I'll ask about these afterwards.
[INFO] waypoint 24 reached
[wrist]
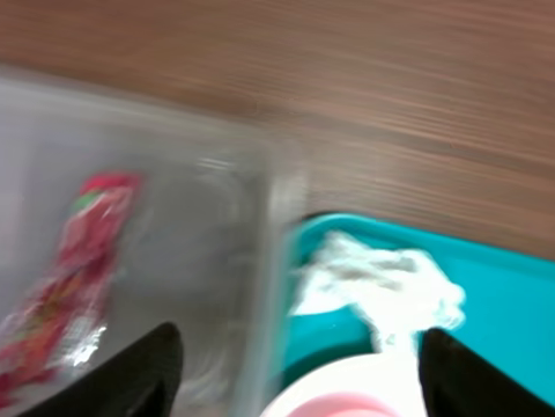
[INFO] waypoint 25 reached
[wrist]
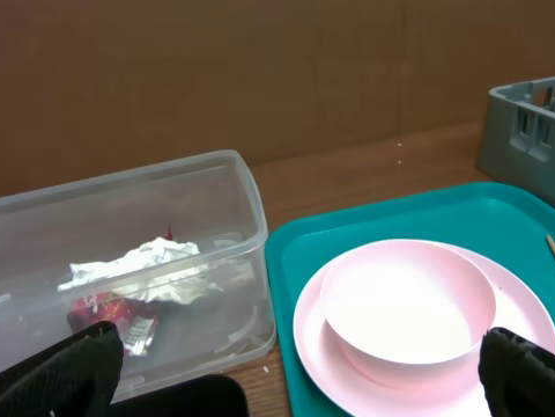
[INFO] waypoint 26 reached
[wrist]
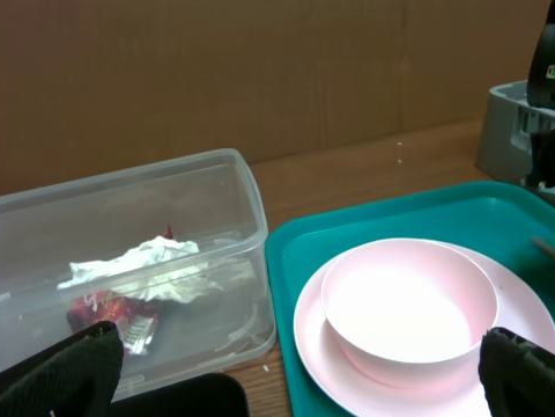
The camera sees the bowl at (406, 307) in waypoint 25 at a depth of 300 mm.
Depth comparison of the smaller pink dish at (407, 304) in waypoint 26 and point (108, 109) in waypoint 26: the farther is point (108, 109) in waypoint 26.
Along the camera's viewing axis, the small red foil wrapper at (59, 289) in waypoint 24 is 252 mm out.
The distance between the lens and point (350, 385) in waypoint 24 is 252 mm.
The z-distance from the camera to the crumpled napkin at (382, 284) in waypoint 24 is 246 mm.
